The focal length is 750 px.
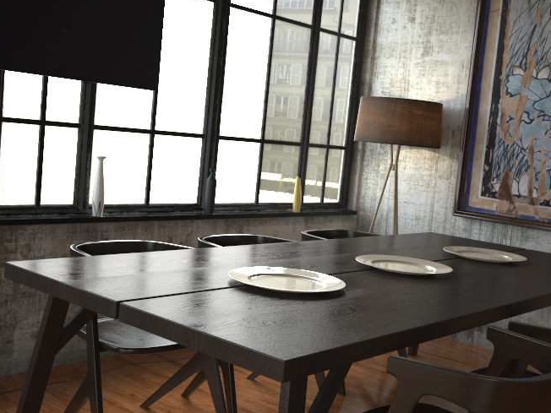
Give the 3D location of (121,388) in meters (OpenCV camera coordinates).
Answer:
(-0.96, 1.14, 4.66)

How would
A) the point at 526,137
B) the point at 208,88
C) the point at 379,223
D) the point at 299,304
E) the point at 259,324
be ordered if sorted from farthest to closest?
the point at 379,223 > the point at 526,137 > the point at 208,88 > the point at 299,304 > the point at 259,324

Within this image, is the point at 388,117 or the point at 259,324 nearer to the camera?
the point at 259,324

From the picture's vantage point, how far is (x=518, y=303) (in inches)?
136

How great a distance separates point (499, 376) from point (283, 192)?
3884 mm

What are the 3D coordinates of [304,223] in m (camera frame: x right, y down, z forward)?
(0.26, 0.15, 6.76)

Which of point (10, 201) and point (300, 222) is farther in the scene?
point (300, 222)

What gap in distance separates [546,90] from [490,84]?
488mm

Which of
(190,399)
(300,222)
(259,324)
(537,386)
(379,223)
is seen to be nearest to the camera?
(537,386)

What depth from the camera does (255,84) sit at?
6186 millimetres

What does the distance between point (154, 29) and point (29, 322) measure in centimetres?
215

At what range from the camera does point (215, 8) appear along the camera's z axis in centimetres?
574

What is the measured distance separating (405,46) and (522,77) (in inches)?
48.3

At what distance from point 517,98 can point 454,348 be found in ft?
7.11

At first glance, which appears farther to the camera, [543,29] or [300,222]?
[300,222]

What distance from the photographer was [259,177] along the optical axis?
636 cm

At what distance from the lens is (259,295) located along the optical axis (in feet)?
10.1

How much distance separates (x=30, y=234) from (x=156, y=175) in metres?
1.14

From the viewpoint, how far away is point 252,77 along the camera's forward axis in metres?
6.14

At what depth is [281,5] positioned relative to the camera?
630 cm

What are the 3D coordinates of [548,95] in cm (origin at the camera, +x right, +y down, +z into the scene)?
(220, -89, 605)

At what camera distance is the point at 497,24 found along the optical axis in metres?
6.32

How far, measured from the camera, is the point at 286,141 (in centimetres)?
658
